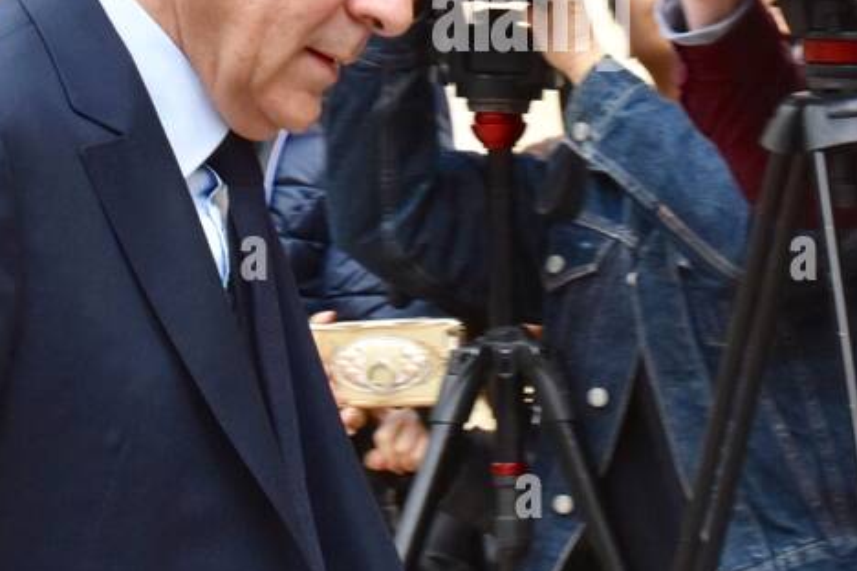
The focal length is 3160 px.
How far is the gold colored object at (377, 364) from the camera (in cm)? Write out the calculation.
Edge pixels: (316, 347), (460, 343)
True span ~ 20.4 cm
Apparent span = sqrt((460 - 316)**2 + (347 - 343)**2) = 144 px
Distance = focal length * true span / apparent span = 3160 * 20.4 / 144 = 447.7 cm
